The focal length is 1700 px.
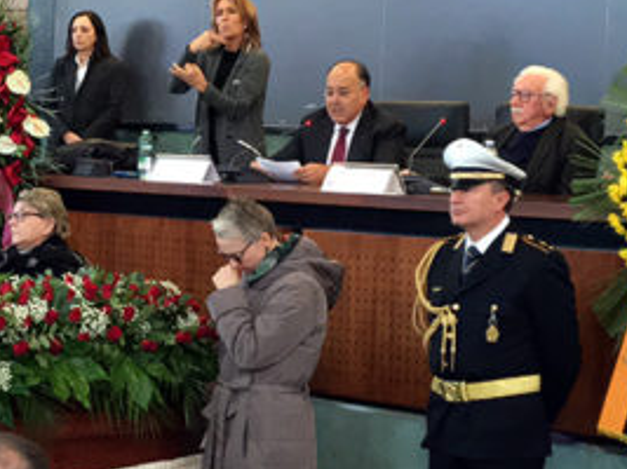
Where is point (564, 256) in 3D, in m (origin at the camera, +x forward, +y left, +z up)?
(5.35, -0.77, -0.07)

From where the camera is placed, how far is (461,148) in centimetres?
487

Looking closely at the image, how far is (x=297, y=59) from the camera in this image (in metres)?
9.28

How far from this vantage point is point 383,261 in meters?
5.83

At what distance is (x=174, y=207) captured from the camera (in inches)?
256

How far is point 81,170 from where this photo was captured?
23.4ft

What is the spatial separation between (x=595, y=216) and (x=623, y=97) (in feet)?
1.24

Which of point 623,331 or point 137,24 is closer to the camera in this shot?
point 623,331

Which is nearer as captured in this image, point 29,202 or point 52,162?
point 29,202

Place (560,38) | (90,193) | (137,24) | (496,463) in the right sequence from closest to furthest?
1. (496,463)
2. (90,193)
3. (560,38)
4. (137,24)

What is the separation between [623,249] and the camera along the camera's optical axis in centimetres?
517

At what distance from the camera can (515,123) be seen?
6465 mm

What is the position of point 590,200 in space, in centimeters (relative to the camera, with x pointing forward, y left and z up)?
(529, -84, 10)

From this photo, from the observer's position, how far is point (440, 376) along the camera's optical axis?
16.4 ft

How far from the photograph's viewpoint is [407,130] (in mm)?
7804

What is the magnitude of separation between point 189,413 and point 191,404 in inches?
1.4

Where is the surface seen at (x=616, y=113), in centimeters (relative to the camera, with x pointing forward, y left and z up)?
(800, -138, 56)

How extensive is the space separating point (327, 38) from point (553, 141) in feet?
10.4

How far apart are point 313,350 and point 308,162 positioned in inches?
79.9

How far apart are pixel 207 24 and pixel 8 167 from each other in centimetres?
279

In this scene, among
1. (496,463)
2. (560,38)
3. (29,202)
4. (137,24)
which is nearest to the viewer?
(496,463)

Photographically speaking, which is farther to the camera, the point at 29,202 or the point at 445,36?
the point at 445,36

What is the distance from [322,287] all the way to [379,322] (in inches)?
22.6
